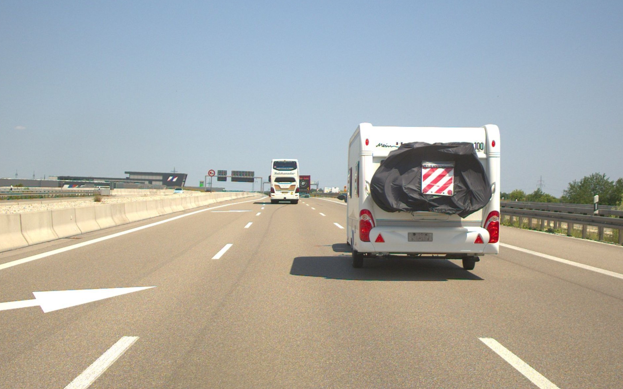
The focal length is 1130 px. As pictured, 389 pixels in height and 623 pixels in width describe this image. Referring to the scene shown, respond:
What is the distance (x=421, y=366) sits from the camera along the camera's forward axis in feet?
31.4

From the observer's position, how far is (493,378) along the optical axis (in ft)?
29.2

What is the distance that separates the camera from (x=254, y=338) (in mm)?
11123

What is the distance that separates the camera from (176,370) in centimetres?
924

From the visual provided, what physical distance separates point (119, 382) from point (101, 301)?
5993mm

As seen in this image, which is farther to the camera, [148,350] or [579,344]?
[579,344]

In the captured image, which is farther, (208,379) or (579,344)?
(579,344)

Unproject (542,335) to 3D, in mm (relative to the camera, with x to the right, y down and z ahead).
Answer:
(2383, 1451, 11661)

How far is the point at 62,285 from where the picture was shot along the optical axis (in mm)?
16771

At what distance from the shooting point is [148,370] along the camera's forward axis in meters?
9.14

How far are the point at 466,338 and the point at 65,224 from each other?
70.2 ft

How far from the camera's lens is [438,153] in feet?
54.3

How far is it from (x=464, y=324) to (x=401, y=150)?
16.1 feet

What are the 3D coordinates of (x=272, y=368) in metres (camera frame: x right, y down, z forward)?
(-0.32, 1.44, 9.40)

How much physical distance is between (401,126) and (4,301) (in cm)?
634

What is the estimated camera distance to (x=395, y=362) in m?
9.78

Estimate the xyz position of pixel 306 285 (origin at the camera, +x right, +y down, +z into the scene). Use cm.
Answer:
(-7, 136, 1702)

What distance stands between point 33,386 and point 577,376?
428cm

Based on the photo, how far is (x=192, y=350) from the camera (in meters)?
10.4

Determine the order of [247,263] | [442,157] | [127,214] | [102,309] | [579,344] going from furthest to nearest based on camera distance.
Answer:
[127,214] > [247,263] > [442,157] > [102,309] > [579,344]

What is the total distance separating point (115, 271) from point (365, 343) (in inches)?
374

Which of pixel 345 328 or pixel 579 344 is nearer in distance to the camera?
pixel 579 344

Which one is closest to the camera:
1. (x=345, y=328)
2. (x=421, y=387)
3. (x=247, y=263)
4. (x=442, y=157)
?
(x=421, y=387)
